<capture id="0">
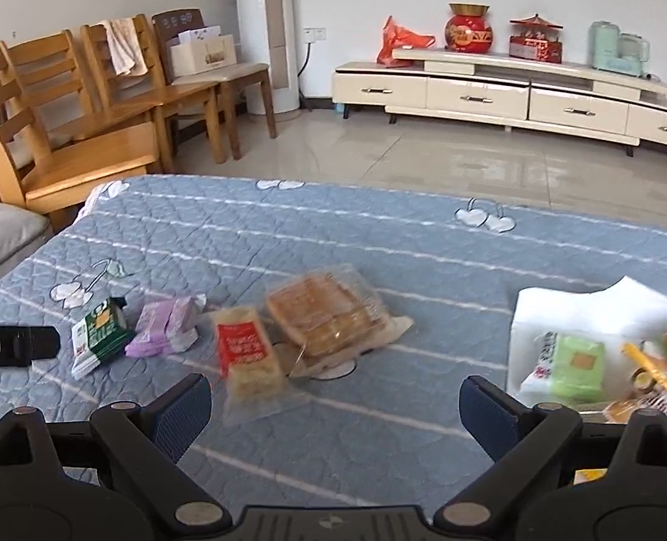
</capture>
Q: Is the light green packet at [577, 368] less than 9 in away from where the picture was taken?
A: No.
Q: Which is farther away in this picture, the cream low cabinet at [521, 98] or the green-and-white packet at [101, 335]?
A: The cream low cabinet.
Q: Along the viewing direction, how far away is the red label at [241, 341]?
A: 13.3 in.
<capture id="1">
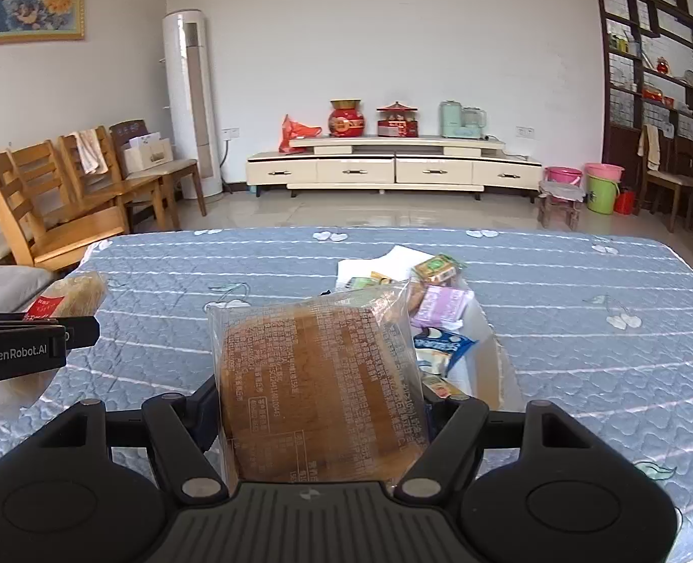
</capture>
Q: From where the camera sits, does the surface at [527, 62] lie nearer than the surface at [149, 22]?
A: No.
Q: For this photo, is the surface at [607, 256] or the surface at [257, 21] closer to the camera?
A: The surface at [607, 256].
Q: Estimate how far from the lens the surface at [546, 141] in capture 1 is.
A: 105.5 in.
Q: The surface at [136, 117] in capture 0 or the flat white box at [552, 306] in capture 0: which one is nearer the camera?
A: The flat white box at [552, 306] in capture 0.
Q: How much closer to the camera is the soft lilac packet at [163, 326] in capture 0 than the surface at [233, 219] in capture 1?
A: 80.7 in.
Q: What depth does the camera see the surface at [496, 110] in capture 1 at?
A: 103.5 in.
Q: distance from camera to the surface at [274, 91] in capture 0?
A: 106.1 in.
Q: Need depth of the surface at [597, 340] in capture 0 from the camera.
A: 13.5 in.
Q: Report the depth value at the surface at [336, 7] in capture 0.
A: 101.0 in.
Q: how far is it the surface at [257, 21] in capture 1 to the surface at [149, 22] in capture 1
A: 34.9 in.
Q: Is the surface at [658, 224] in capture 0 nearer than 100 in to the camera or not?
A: Yes.
